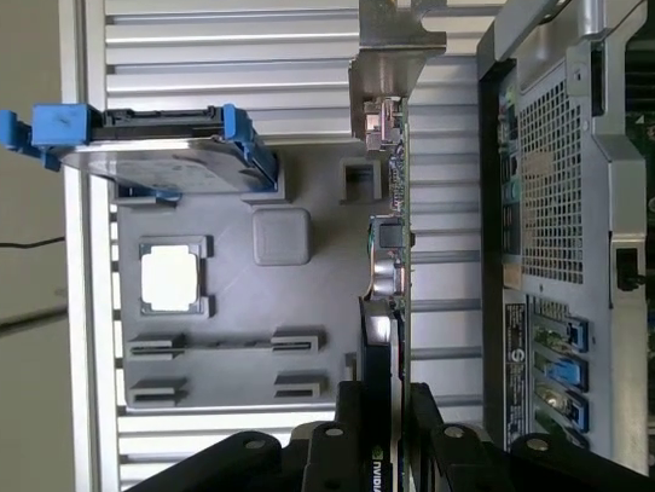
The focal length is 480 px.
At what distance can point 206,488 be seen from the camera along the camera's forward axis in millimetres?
92

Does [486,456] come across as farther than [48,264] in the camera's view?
No

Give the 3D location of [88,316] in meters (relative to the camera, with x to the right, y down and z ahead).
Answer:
(-0.195, 0.057, 0.397)

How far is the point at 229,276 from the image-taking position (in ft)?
1.256

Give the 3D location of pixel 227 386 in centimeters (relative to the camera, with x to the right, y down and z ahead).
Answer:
(-7.9, 11.2, 38.4)

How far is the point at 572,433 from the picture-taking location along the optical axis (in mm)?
247

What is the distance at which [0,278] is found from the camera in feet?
4.106

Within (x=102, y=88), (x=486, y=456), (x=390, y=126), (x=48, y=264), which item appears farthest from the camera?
(x=48, y=264)

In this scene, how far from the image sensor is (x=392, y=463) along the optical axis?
0.488 ft

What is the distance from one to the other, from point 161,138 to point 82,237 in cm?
20.2

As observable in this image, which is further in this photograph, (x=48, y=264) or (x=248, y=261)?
(x=48, y=264)

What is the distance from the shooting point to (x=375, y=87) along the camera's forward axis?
160mm

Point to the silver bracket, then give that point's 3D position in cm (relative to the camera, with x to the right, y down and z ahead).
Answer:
(392, 34), at (1.9, -6.0, 13.5)

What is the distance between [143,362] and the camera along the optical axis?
15.16 inches

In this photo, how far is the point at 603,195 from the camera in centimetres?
21.4

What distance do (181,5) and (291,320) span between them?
27.0 cm

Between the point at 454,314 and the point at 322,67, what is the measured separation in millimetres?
227

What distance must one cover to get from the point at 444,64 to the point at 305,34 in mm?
115
